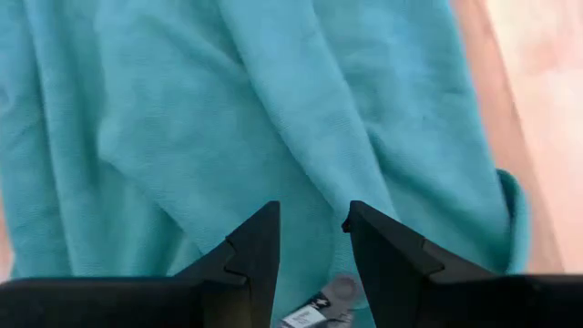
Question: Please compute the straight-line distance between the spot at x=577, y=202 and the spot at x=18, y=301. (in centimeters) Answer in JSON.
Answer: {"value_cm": 24.9}

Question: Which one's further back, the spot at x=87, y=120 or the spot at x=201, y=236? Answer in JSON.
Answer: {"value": "spot at x=87, y=120"}

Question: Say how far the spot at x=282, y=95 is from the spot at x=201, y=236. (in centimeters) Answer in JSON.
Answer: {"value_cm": 8.8}

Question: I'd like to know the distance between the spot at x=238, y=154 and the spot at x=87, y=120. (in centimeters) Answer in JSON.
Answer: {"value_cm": 10.1}

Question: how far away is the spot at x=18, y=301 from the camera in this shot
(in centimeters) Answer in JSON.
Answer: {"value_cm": 3.4}

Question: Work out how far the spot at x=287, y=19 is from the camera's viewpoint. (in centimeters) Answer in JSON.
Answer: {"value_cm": 17.2}

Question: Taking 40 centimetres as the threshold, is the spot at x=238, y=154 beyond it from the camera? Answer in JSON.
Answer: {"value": false}

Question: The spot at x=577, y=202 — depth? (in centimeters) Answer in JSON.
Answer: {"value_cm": 17.6}

